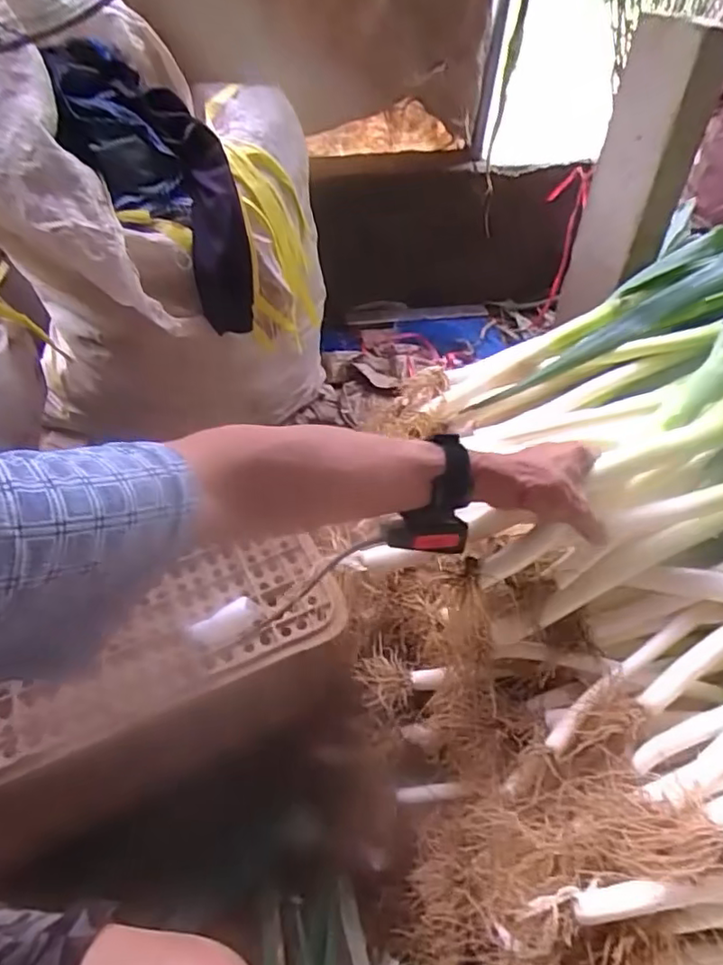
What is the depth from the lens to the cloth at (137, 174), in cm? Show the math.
Edges: (40, 49), (254, 303)
Actual span across the view ≈ 43.5 cm
Span in pixels = √((254 - 40)² + (303 - 49)²) = 332 px
Focal length ≈ 600 px
Depth = focal length × actual span / span in pixels = 600 × 43.5 / 332 = 78.6 cm
